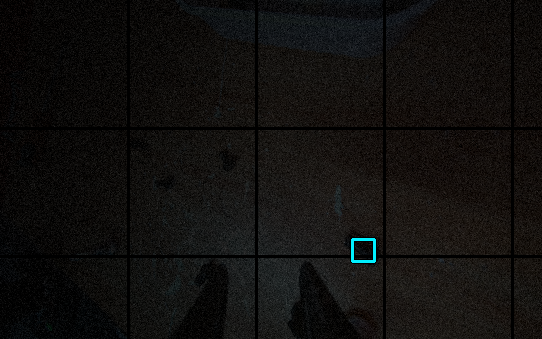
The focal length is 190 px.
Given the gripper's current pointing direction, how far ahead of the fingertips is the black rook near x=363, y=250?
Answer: 6 centimeters
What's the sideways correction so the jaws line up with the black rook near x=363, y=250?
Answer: 9 centimeters to the right
